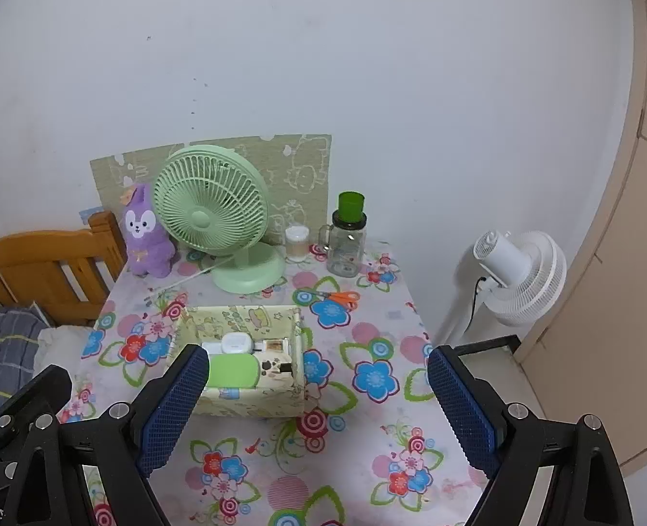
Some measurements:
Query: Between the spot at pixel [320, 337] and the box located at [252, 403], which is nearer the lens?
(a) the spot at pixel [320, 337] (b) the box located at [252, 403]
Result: b
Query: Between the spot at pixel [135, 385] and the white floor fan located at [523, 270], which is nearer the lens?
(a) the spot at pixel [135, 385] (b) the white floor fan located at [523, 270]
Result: a
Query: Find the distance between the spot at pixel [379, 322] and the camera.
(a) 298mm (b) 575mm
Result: b
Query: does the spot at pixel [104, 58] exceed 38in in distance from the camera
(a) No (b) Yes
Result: a
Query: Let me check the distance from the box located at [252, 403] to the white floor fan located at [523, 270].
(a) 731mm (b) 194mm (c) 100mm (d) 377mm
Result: a
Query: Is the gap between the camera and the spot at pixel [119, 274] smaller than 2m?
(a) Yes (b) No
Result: a
